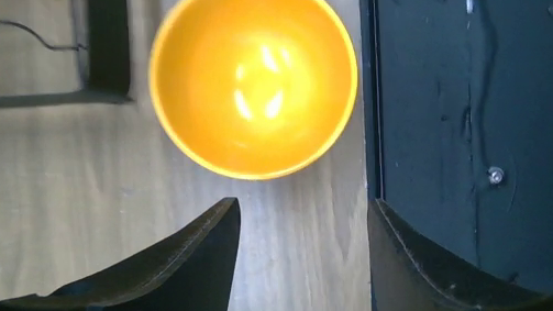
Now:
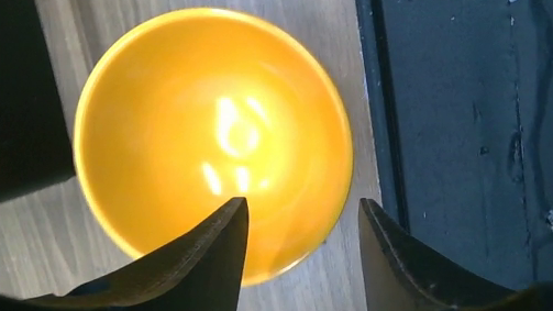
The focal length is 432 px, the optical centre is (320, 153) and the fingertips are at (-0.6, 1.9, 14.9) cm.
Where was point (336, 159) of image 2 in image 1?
[341, 101]
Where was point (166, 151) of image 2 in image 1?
[212, 86]
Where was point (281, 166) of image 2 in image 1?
[295, 103]
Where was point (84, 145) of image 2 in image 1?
[157, 75]
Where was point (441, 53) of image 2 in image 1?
[417, 43]
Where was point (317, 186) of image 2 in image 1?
[321, 119]
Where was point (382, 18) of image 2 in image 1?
[377, 14]
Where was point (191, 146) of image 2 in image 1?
[230, 84]
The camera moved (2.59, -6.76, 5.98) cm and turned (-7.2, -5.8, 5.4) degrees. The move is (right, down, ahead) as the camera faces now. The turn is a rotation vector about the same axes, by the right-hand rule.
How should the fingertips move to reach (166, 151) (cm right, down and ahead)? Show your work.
In image 1: (212, 86)
Lens distortion: small
Corrected for the turn = (212, 86) rotated by (7.2, 5.8, -5.4) degrees = (247, 40)
Shift in y = 40 - 151 = -111 px
Pixels from centre = 40 - 153 = -113 px
Depth = (focal length × move down - pixels from centre × move ahead) / shift = (432 × (-6.76) - (-113) × 5.98) / (-111) = (-2920.32 - (-675.74)) / (-111) = -2244.58 / (-111) = 20.2 cm
Right of the camera = (x - centre x) × depth / focal length = (166 - 320) × 20.2 / 432 = -7.2 cm
Down from the camera = (y - centre y) × depth / focal length = (151 - 153) × 20.2 / 432 = -0.1 cm
Offset = (right, down, depth) - fingertips = (-7.2, -0.1, 20.2) - (-0.6, 1.9, 14.9) = (-6.6, -2.0, 5.3) cm
Would closing now pinch that exact spot? no
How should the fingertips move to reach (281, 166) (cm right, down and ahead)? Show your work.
In image 1: (295, 103)
Lens distortion: small
Corrected for the turn = (295, 103) rotated by (7.2, 5.8, -5.4) degrees = (331, 48)
Shift in y = 48 - 166 = -118 px
Pixels from centre = 48 - 153 = -105 px
Depth = (focal length × move down - pixels from centre × move ahead) / shift = (432 × (-6.76) - (-105) × 5.98) / (-118) = (-2920.32 - (-627.9)) / (-118) = -2292.42 / (-118) = 19.4 cm
Right of the camera = (x - centre x) × depth / focal length = (281 - 320) × 19.4 / 432 = -1.8 cm
Down from the camera = (y - centre y) × depth / focal length = (166 - 153) × 19.4 / 432 = 0.6 cm
Offset = (right, down, depth) - fingertips = (-1.8, 0.6, 19.4) - (-0.6, 1.9, 14.9) = (-1.2, -1.3, 4.5) cm
Would closing now pinch that exact spot? no
